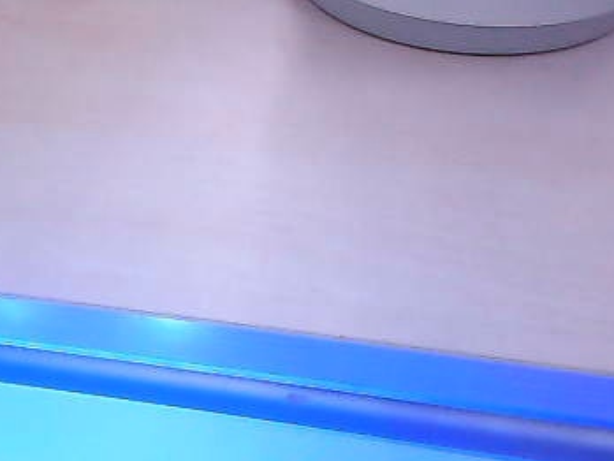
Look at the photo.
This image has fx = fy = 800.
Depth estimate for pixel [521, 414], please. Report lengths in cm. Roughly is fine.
29
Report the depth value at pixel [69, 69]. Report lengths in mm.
386
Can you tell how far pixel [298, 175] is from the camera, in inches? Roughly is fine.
13
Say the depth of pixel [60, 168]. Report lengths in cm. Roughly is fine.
33
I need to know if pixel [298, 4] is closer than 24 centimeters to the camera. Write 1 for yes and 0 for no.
0
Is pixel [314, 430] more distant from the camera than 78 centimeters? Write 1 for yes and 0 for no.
0
